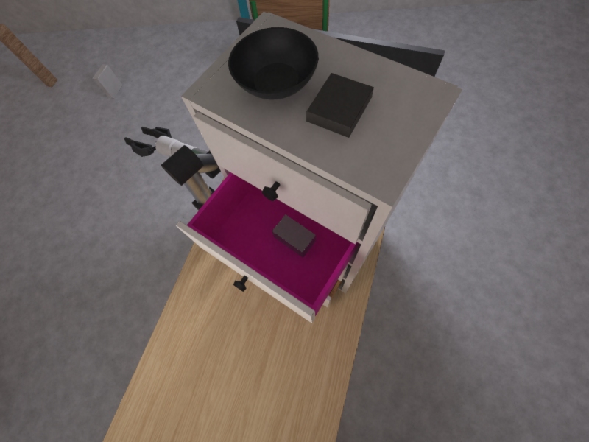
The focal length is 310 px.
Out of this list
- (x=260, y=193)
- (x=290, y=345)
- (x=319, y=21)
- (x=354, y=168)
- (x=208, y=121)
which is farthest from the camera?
(x=319, y=21)

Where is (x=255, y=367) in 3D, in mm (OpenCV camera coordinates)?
(-117, 436, 919)

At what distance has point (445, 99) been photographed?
1.439 ft

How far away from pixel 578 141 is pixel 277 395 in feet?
8.339

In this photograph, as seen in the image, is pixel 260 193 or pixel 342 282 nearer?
pixel 260 193

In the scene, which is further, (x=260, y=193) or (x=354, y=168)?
(x=260, y=193)

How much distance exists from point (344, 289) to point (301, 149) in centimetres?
62.7

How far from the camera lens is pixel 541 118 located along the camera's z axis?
2194mm

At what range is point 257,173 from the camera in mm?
522

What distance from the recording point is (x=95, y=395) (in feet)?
5.573

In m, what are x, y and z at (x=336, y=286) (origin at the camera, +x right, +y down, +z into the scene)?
(0.116, 0.184, 0.865)

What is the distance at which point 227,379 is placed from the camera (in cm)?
91.3

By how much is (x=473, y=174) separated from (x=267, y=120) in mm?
2040

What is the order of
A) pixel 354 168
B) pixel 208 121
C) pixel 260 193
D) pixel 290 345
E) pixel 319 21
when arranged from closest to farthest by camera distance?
pixel 354 168 < pixel 208 121 < pixel 260 193 < pixel 290 345 < pixel 319 21

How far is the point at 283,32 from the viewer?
459 millimetres

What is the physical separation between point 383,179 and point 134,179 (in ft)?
7.310

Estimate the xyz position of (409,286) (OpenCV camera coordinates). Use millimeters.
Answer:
(674, 385, 1811)

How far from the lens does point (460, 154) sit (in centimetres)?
212.5

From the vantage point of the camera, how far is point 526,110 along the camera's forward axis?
2.228m

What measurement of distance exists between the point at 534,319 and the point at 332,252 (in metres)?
1.667

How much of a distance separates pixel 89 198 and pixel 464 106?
9.134 feet

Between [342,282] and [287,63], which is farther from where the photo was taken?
[342,282]

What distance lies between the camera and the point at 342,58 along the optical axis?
48.2 cm
